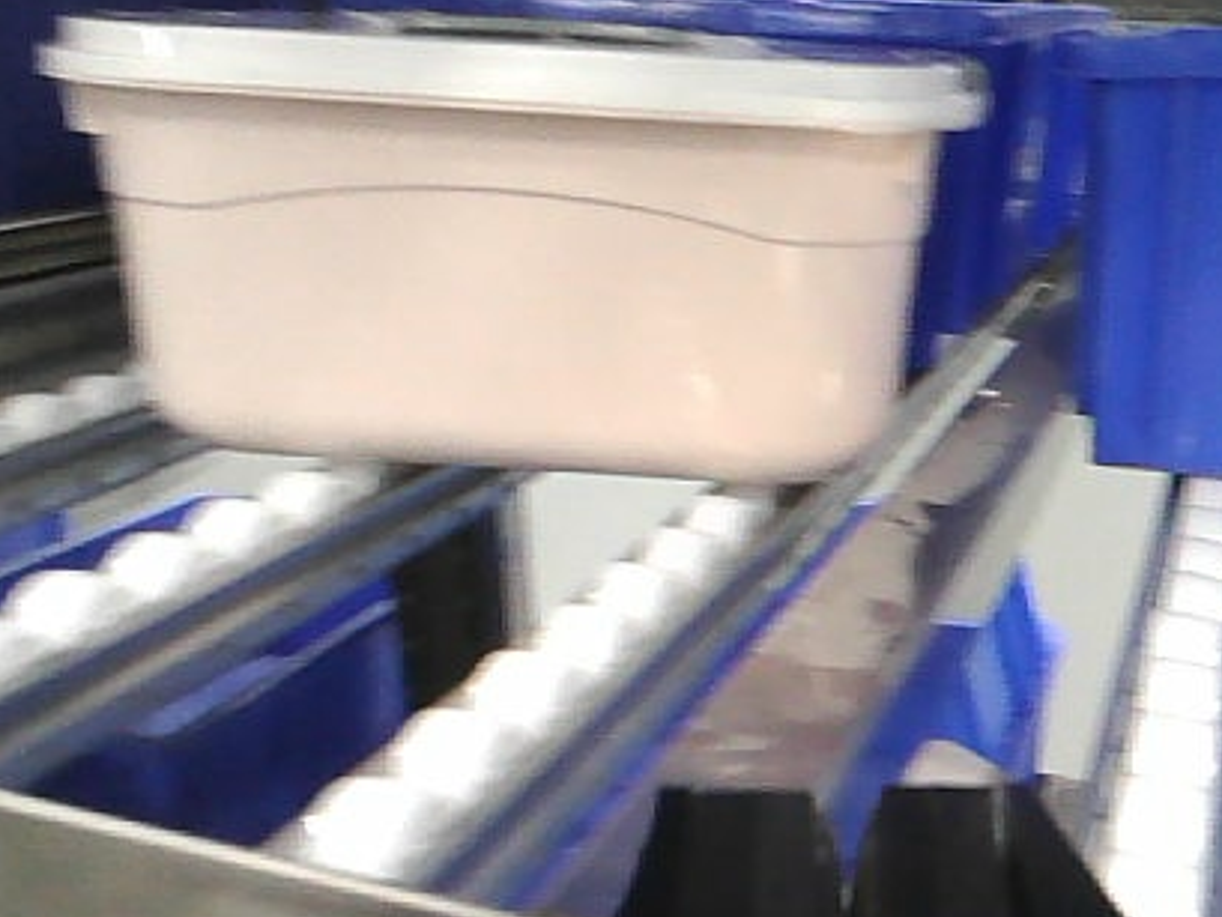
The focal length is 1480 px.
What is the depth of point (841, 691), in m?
0.355
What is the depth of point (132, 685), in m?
0.433
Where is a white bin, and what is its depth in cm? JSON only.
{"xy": [590, 249], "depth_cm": 49.9}
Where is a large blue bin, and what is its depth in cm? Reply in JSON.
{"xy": [996, 207], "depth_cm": 77.0}
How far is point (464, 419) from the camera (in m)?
0.529
